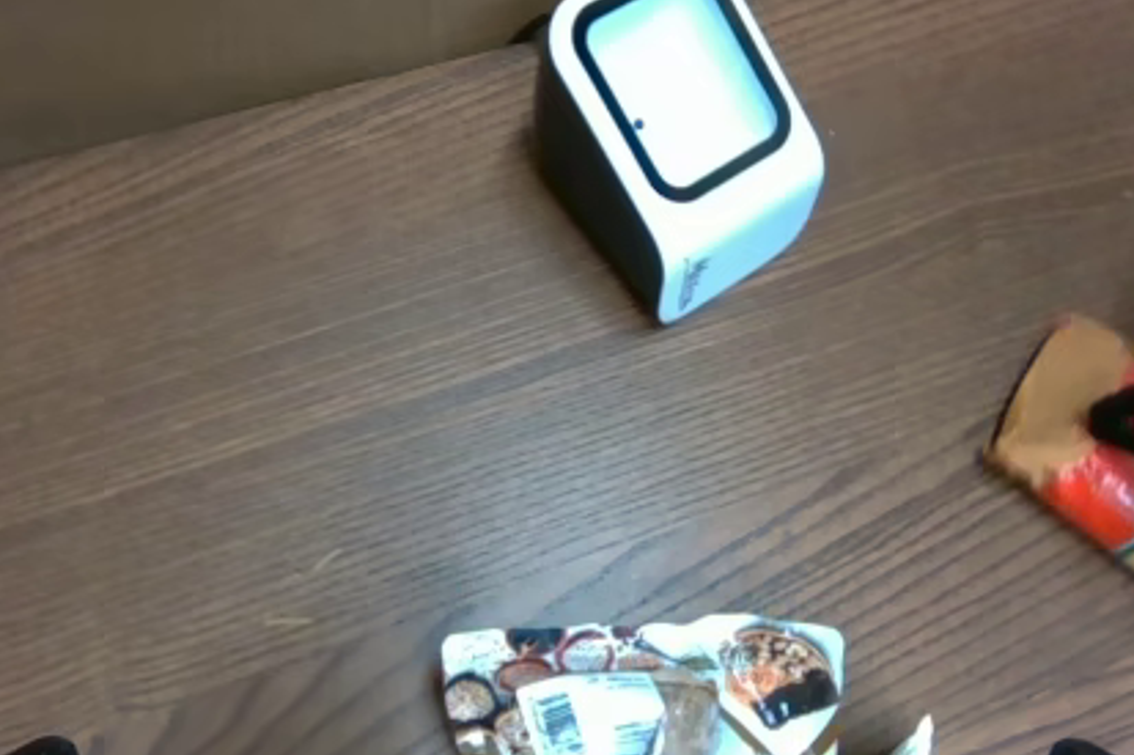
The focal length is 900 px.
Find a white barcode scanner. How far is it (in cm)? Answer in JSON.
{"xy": [682, 155], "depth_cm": 35.1}
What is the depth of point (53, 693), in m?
0.341
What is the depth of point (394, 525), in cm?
37.1
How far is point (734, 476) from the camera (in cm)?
39.0
